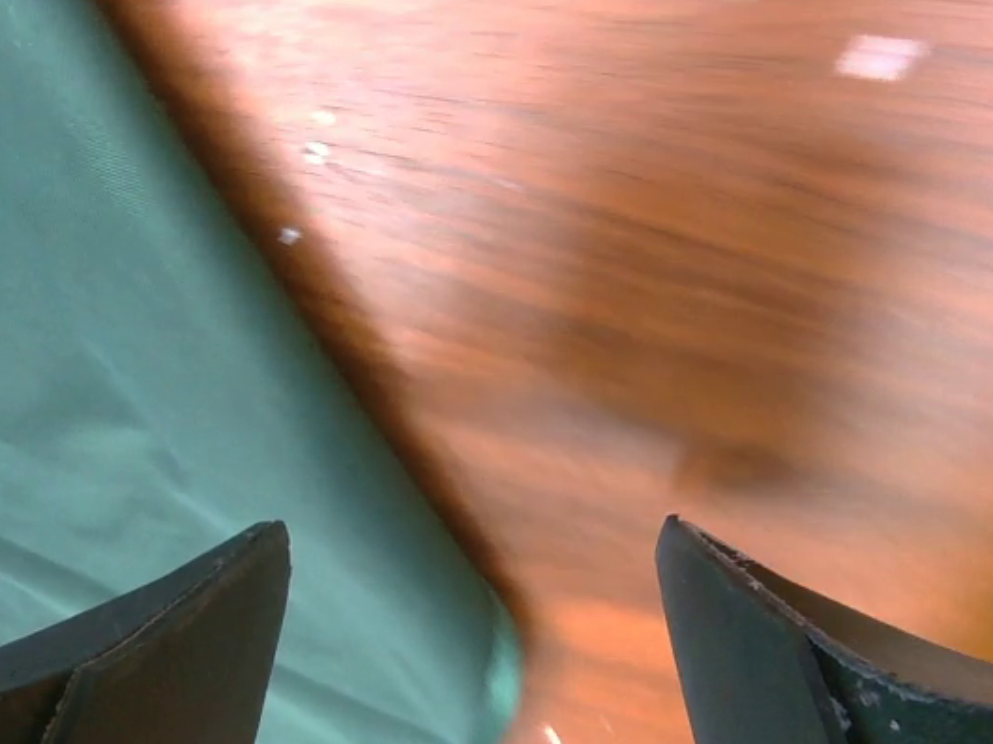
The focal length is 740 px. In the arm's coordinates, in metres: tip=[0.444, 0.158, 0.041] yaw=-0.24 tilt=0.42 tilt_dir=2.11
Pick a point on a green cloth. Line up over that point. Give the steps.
Green cloth: at (98, 390)
Spot straight below the gripper: (503, 467)
Gap right in the image ≈ -0.114 m
Gap up in the image ≈ 0.001 m
Image right, in the arm's axes = (cos(yaw), sin(yaw)) = (cos(-0.24), sin(-0.24)) = (0.971, -0.238)
Image up, in the arm's axes = (-sin(yaw), cos(yaw)) = (0.238, 0.971)
Move = gap right × image right + gap up × image up = -0.114 × (0.971, -0.238) + 0.001 × (0.238, 0.971) = (-0.110, 0.028) m
Goal = tip + move = (0.444, 0.158) + (-0.110, 0.028) = (0.334, 0.186) m
Distance to move = √((-0.110)² + 0.028²) = 0.114 m
Already lined up (within 0.02 m)? 0.114 ≥ 0.02, so no
